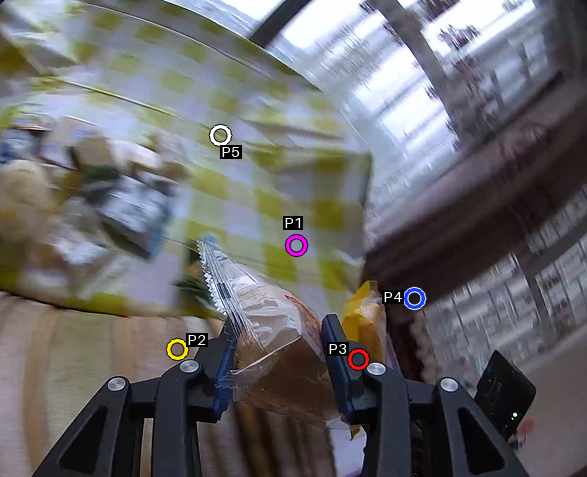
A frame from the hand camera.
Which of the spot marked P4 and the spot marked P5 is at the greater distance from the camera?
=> the spot marked P4
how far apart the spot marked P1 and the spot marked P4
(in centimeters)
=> 149.4 centimetres
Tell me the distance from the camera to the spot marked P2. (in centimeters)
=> 16.0 centimetres
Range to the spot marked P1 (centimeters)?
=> 40.9 centimetres
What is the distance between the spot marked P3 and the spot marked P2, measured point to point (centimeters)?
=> 14.0 centimetres
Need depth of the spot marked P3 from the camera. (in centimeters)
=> 8.2 centimetres
